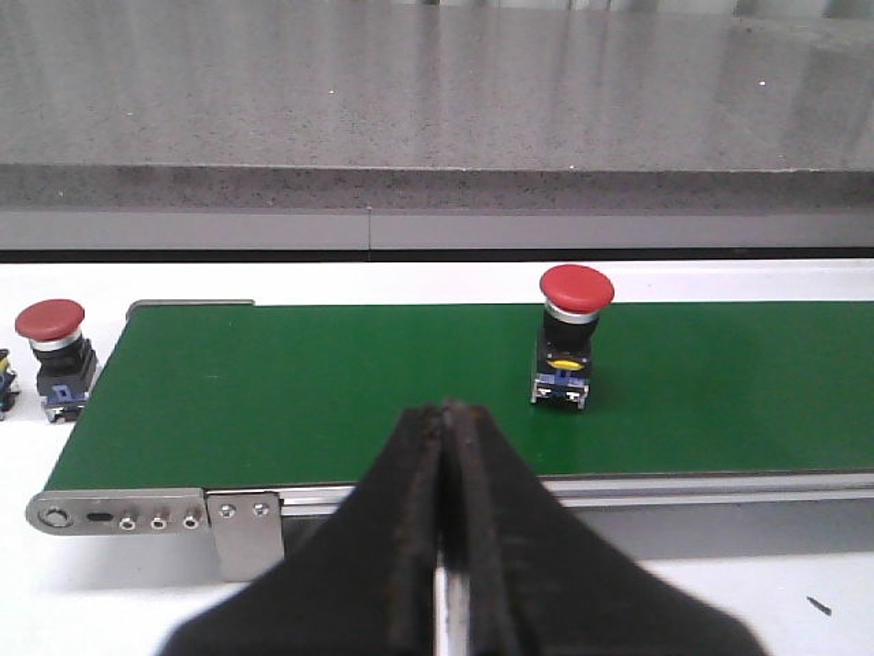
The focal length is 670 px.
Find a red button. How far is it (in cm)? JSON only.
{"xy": [575, 287], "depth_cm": 34.2}
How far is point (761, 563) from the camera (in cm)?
37.9
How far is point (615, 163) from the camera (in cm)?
58.9
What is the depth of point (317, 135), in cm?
60.9
